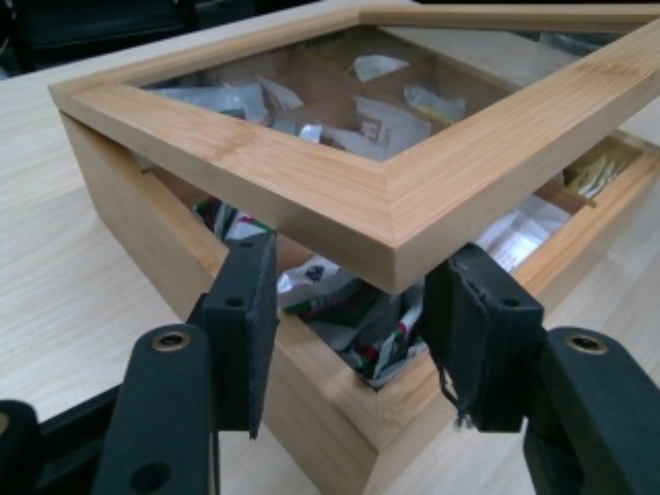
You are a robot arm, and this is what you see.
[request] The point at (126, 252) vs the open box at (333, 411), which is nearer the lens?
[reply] The open box at (333, 411).
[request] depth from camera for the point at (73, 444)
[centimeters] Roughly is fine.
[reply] 6cm, roughly.
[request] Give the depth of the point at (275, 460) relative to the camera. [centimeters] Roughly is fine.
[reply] It's 18cm away.
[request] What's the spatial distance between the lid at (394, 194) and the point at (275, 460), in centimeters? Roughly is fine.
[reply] I get 14cm.
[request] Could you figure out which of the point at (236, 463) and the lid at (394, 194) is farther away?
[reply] The point at (236, 463) lies farther out.
